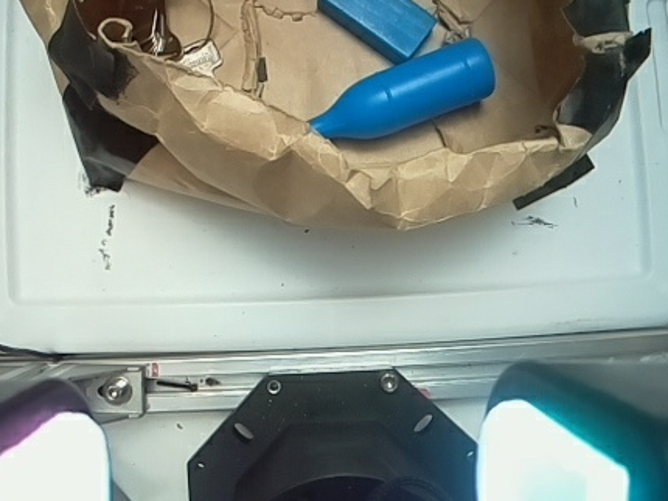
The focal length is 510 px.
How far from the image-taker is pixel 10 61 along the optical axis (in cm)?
23.2

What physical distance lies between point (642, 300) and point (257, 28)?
0.232m

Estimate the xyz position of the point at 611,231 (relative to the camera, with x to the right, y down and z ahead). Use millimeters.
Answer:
(137, -9, 261)

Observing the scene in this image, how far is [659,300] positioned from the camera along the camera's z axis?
0.261m

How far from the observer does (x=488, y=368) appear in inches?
9.88

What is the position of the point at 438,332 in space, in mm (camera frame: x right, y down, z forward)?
(49, 39, 248)

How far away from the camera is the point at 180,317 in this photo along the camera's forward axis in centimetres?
23.5

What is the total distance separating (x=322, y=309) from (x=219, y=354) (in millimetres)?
53

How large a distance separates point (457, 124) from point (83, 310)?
0.660ft

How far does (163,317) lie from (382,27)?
17.5 cm

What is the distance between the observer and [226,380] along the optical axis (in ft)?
0.787

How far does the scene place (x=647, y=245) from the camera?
10.27 inches

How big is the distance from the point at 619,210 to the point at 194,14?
0.231m

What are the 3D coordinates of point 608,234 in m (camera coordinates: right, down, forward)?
(0.135, -0.008, 0.261)

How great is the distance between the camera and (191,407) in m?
0.236

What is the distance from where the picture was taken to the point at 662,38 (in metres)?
0.264

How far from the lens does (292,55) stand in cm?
25.2

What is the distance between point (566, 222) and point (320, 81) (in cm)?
13.9
